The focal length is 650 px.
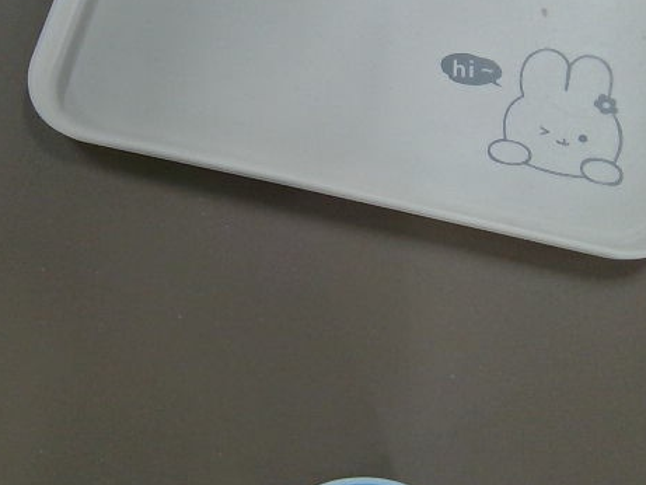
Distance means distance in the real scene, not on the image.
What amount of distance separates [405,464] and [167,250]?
0.448 ft

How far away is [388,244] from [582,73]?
124mm

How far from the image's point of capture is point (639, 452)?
0.272 meters

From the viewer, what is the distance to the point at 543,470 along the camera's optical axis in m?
0.270

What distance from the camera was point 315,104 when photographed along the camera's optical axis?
0.306m

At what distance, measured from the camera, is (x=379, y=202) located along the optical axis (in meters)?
0.287

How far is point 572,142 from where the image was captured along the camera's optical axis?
303mm

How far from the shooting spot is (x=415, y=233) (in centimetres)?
29.3

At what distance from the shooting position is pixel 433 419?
274 mm

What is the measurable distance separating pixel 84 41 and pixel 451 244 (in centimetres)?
20.3

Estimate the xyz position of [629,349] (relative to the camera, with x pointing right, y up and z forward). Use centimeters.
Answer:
(12.8, -4.5, 28.2)

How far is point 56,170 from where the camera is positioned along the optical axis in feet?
0.974

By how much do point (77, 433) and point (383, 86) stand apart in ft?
0.680

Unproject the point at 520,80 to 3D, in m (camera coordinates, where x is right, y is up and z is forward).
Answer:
(0.093, 0.076, 0.310)

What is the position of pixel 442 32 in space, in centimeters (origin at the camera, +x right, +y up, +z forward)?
(5.7, 10.2, 31.6)

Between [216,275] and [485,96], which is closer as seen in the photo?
[216,275]

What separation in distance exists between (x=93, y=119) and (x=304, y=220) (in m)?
0.113

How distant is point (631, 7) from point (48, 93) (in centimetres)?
28.3

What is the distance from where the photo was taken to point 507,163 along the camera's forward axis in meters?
0.300

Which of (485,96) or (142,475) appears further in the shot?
(485,96)

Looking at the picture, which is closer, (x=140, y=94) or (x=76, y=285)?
(x=76, y=285)
